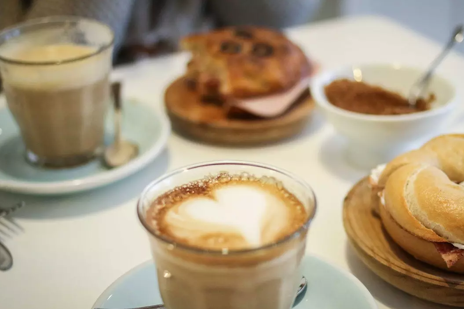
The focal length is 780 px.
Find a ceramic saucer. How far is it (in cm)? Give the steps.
Pixel: (316, 297)
Endpoints: (106, 291), (369, 293)
Apparent size = √((369 - 106)² + (293 - 291)²) = 263 px
Actual size ≈ 15.1 cm
Depth = focal length · actual size / apparent size = 780 · 15.1 / 263 = 44.8 cm
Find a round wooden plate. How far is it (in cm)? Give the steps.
Pixel: (230, 128)
Endpoints: (167, 112), (303, 128)
Apparent size = √((303 - 167)² + (128 - 112)²) = 137 px
Actual size ≈ 11.3 cm
Depth = focal length · actual size / apparent size = 780 · 11.3 / 137 = 64.3 cm
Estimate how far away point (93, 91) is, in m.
0.587
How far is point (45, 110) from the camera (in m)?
0.574
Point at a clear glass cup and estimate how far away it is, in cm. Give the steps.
Pixel: (227, 267)
Endpoints: (149, 242), (300, 265)
Apparent size = √((300 - 149)² + (265 - 242)²) = 153 px
Actual size ≈ 7.9 cm
Depth = focal length · actual size / apparent size = 780 · 7.9 / 153 = 40.3 cm
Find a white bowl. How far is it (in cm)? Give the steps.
Pixel: (384, 128)
Endpoints: (321, 110), (449, 113)
Apparent size = √((449 - 321)² + (113 - 110)²) = 128 px
Actual size ≈ 9.7 cm
Depth = focal length · actual size / apparent size = 780 · 9.7 / 128 = 59.1 cm
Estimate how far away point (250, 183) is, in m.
0.437
